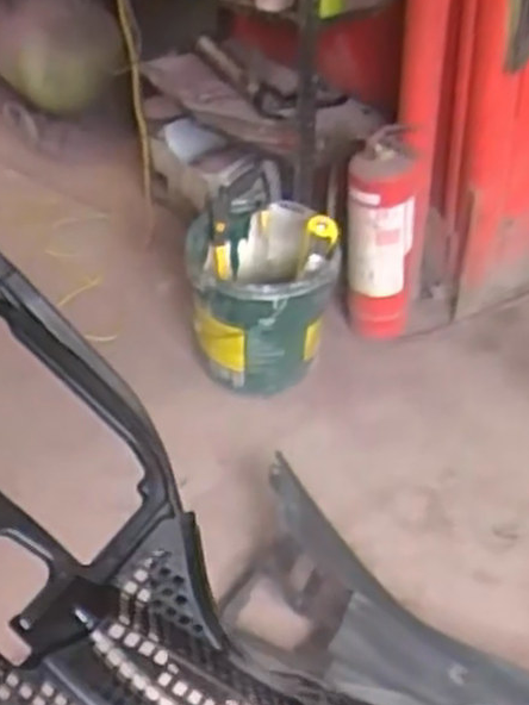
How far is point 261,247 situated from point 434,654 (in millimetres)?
921

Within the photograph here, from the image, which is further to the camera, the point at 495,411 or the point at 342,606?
the point at 495,411

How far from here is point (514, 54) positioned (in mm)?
1849

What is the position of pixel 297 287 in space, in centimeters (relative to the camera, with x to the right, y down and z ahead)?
(5.9, -12.0, 176.6)

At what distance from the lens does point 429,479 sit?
1.765 m

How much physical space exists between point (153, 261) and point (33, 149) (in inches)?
28.54

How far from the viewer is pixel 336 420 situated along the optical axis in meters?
1.862

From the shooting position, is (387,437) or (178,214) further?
(178,214)

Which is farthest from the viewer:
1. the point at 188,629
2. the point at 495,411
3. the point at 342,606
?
the point at 495,411

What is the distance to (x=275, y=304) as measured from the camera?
1.734m

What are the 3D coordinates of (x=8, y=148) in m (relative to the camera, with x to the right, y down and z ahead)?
(-0.775, -0.619, 2.812)

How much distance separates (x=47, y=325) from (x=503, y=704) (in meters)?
1.050

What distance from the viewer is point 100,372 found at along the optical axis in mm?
546

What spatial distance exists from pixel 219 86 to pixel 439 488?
103.5 centimetres

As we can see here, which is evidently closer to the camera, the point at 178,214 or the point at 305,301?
the point at 305,301

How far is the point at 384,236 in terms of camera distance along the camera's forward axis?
6.112 feet

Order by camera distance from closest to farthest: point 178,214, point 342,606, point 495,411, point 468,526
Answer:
1. point 342,606
2. point 468,526
3. point 495,411
4. point 178,214

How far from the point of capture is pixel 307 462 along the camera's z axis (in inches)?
69.75

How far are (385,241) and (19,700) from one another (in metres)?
1.527

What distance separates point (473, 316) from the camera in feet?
6.861

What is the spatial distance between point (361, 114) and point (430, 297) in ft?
1.356

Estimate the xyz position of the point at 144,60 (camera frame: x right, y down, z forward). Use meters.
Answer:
(-0.278, -0.674, 2.172)

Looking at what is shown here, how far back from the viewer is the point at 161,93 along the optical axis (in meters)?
2.233
